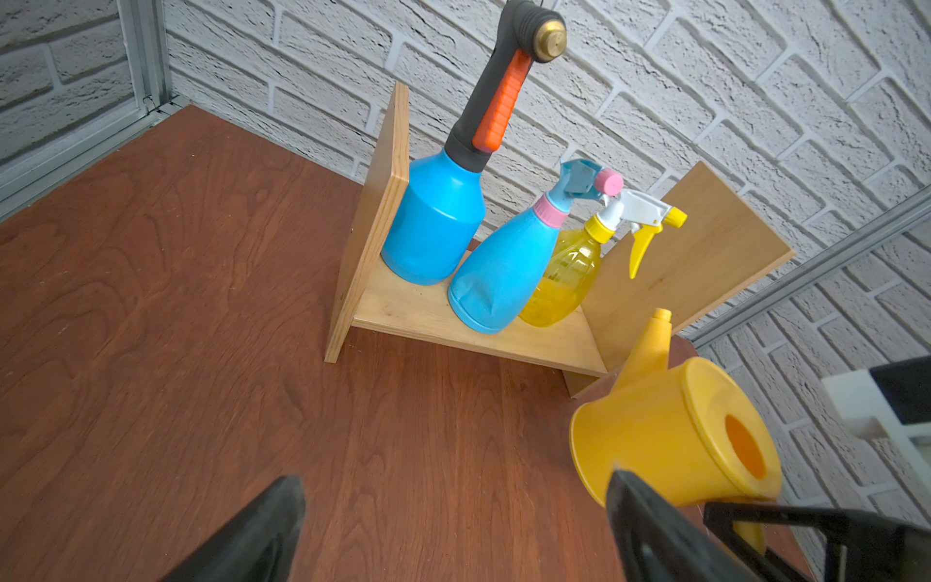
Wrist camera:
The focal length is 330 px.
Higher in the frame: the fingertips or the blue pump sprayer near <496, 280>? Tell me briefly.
In the frame, the blue pump sprayer near <496, 280> appears higher than the fingertips.
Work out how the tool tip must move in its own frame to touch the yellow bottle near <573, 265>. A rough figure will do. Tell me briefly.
The gripper should go 131mm right, 46mm down and 284mm forward.
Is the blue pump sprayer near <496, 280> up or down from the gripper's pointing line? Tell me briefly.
Go down.
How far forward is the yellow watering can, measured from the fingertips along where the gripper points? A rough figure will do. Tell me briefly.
102mm or so.
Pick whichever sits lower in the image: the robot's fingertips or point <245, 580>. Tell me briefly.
Point <245, 580> is lower in the image.
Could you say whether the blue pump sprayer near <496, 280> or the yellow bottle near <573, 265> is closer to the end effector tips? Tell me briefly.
Closer one's the blue pump sprayer.
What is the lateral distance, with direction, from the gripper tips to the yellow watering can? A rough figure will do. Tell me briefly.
Around 152mm right.
